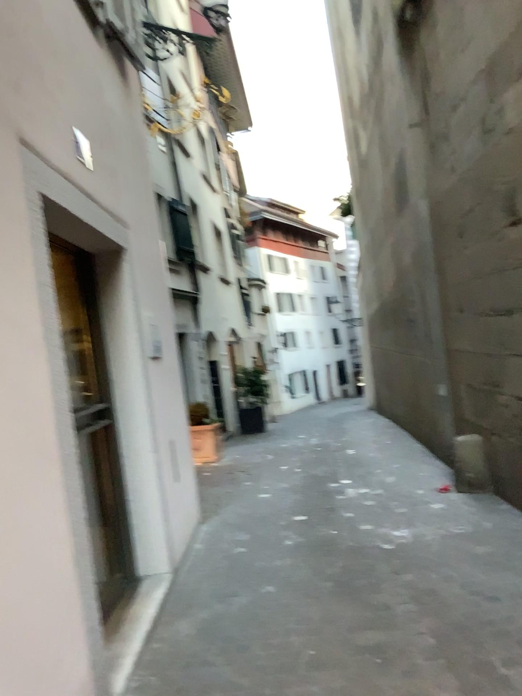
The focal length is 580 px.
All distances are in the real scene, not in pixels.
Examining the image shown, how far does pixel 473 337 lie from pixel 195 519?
8.71 ft

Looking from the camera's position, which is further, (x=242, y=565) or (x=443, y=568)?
(x=242, y=565)

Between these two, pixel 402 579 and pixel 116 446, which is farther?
pixel 116 446

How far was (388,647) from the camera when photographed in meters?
2.56

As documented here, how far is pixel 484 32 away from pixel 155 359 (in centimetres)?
320

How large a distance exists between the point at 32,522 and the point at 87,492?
1.65 m

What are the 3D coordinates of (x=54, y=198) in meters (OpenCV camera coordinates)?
(-0.87, -0.60, 2.44)

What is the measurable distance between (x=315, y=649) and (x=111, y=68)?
3.68 m

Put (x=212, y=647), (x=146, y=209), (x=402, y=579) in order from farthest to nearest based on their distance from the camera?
(x=146, y=209)
(x=402, y=579)
(x=212, y=647)

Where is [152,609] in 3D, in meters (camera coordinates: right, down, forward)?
(-0.59, 1.47, 3.18)

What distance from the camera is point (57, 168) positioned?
2508 mm

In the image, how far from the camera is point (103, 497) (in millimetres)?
3588

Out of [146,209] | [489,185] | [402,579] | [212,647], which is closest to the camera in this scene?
[212,647]

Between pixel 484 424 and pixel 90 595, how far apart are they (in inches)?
135

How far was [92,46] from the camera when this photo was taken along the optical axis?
3420 millimetres

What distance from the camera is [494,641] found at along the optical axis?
2496 mm

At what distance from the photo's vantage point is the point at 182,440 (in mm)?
4484

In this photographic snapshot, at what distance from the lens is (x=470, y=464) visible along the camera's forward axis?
4.88 m

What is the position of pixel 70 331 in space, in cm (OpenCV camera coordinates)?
(-115, -5, 352)

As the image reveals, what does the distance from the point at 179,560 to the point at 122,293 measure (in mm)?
1834

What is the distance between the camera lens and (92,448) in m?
3.60

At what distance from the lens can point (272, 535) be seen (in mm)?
4332

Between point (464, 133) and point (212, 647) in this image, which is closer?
point (212, 647)
